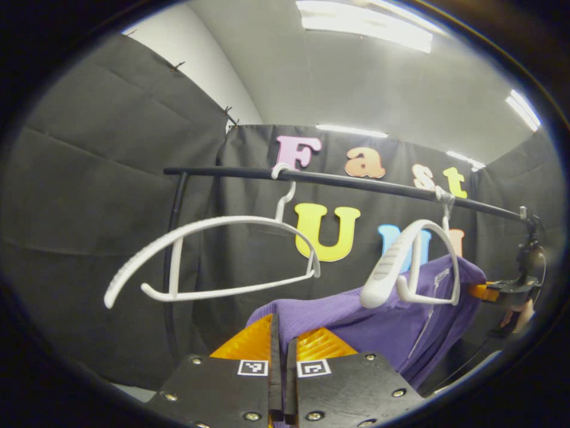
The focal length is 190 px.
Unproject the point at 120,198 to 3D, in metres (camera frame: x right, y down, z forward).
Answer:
(-0.608, -0.070, 0.501)

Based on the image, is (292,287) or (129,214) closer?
(129,214)

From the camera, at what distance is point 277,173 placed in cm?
26.9

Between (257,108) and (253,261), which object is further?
(257,108)

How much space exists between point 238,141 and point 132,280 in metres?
1.084

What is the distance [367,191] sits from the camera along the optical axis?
0.968 meters

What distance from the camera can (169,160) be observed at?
73.0cm

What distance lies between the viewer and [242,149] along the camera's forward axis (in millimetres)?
1110

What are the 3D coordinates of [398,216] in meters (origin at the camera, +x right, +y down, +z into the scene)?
(0.604, 0.011, 0.875)

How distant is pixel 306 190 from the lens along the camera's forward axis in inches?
40.31

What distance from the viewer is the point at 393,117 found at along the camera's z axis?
211.7cm

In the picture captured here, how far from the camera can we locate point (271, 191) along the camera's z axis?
1.023 meters

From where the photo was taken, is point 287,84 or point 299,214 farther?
point 287,84

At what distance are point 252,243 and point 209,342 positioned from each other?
2.078 feet

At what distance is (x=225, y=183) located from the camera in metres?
0.991

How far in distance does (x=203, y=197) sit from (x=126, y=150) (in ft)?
1.675

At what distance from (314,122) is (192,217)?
2.775m

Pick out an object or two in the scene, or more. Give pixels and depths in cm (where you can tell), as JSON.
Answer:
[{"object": "black rail", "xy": [348, 180], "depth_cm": 26.2}, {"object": "white hanger", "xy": [410, 267]}, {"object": "purple ribbed garment", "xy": [371, 324]}]
